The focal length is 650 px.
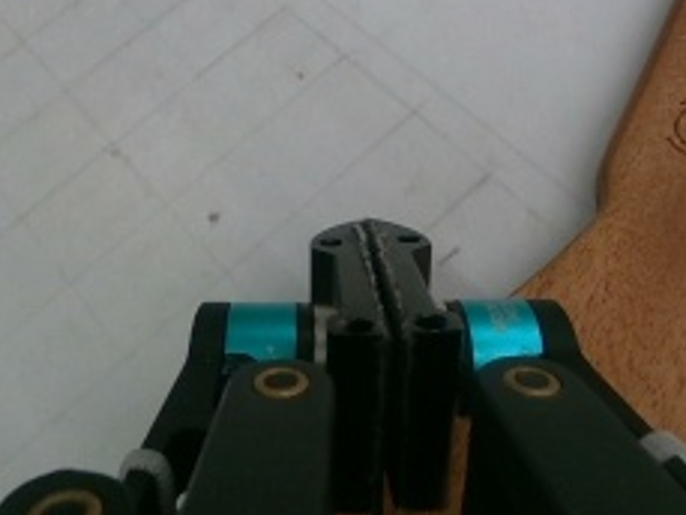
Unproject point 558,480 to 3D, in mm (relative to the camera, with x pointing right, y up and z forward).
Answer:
(18, -18, 55)

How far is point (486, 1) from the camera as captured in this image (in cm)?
13.5

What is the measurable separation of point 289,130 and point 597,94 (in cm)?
5.9

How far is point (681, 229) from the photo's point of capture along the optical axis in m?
0.106

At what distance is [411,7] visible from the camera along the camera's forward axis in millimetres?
136

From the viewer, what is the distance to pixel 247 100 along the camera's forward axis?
13.2cm

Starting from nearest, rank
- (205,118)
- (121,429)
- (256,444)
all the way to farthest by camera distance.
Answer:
(256,444) < (121,429) < (205,118)

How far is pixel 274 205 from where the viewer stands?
123mm

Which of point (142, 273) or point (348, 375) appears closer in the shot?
point (348, 375)

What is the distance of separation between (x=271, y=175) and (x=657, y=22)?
0.080 m

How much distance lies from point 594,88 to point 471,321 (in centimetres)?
7.0

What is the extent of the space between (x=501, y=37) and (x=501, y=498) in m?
0.097

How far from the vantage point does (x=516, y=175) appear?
0.395 feet

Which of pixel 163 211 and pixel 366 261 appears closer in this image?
pixel 366 261

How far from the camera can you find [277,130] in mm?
129

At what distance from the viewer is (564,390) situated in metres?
0.066

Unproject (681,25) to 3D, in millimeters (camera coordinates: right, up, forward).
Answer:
(60, 41, 119)

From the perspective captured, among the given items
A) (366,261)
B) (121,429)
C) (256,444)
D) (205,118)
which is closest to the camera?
(256,444)

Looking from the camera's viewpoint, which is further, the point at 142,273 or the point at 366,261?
the point at 142,273

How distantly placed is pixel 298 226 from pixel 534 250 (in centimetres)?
4.2

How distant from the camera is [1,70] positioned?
142mm

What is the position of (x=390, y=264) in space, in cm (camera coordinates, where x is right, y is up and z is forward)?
(0.6, -0.1, 8.6)

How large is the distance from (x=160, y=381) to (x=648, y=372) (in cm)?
7.9
